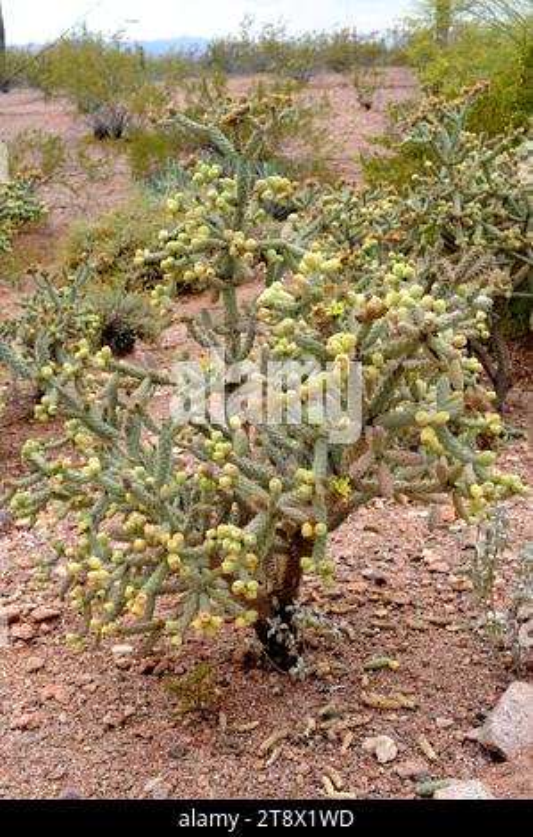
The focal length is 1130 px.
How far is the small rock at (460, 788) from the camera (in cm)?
275.4
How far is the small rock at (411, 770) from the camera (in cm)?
297.9
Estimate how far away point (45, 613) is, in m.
3.94
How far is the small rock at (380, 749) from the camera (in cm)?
306.4
